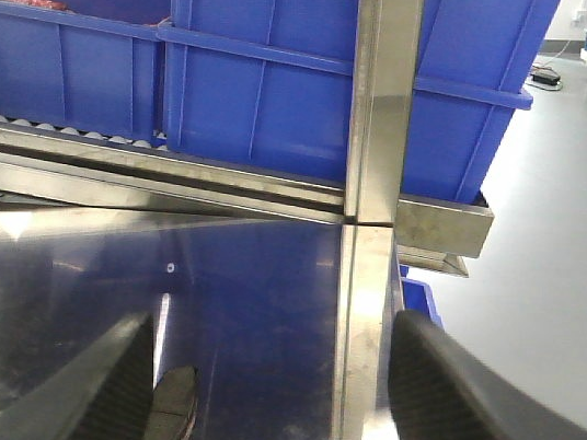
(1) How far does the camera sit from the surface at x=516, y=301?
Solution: 186.5 cm
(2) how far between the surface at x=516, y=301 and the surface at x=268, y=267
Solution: 150.2 cm
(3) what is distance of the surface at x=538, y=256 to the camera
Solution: 210.8 cm
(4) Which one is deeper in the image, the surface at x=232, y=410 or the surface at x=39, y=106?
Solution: the surface at x=39, y=106
